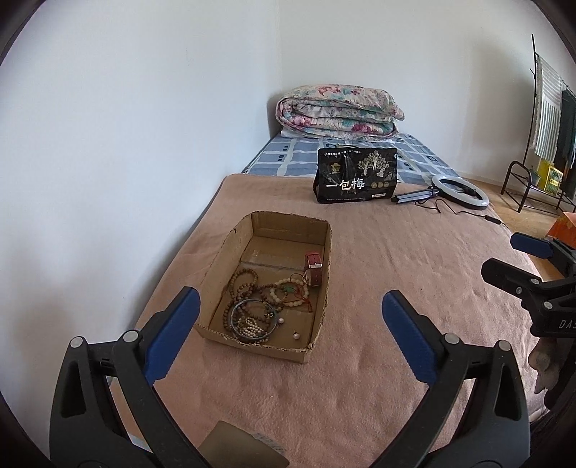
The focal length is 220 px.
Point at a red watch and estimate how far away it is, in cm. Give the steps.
Position in the image: (313, 267)
Opposite edges: (313, 251), (313, 286)
Size in the image = 286 - 251 = 35 px
Physical size ≈ 5.5 cm
Depth = focal length * physical size / size in the image = 220 * 5.5 / 35 = 34.6 cm
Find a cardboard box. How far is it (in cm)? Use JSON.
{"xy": [273, 244], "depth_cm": 45.0}
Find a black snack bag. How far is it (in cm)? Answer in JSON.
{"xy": [349, 174], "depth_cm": 56.1}
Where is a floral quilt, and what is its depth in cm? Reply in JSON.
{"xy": [333, 111], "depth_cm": 111.3}
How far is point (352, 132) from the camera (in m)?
1.183
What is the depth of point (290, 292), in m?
0.355
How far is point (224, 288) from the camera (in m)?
0.356
